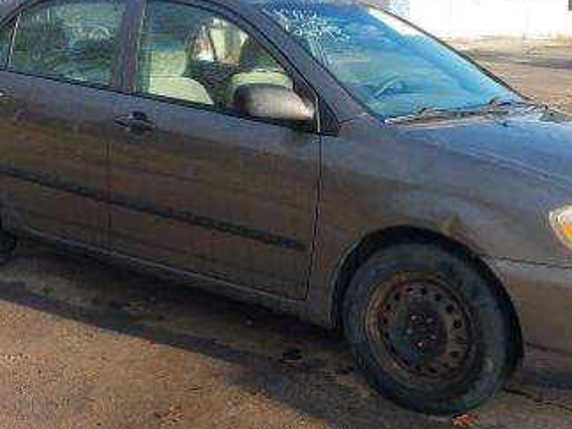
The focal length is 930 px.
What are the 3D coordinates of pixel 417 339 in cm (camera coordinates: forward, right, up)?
(349, 50, -47)

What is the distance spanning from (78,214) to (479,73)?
6.88 ft

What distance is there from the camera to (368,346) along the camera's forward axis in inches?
143

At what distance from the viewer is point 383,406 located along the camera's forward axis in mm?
3609

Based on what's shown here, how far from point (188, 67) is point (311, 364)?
4.69ft

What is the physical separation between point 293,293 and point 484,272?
33.5 inches

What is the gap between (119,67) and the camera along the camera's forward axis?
14.2 feet

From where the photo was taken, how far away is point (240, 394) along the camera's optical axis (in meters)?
3.71

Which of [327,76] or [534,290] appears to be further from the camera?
[327,76]

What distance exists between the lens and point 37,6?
15.8 feet

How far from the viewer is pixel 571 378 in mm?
3238

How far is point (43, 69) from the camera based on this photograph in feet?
15.3

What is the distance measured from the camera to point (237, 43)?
4034mm

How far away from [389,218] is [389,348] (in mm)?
520

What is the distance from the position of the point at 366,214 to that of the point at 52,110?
1.80 metres

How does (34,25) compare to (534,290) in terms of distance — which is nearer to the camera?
(534,290)

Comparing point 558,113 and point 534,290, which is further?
point 558,113

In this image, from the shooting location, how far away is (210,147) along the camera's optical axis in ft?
12.9

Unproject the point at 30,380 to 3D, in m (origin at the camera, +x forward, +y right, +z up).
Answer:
(3.83, -1.05, -0.68)

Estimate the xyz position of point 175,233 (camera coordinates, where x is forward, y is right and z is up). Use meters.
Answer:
(4.13, -0.49, -0.09)

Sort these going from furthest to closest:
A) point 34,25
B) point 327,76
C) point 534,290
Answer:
point 34,25, point 327,76, point 534,290

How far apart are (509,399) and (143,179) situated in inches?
72.8

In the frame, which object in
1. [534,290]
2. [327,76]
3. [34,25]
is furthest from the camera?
[34,25]
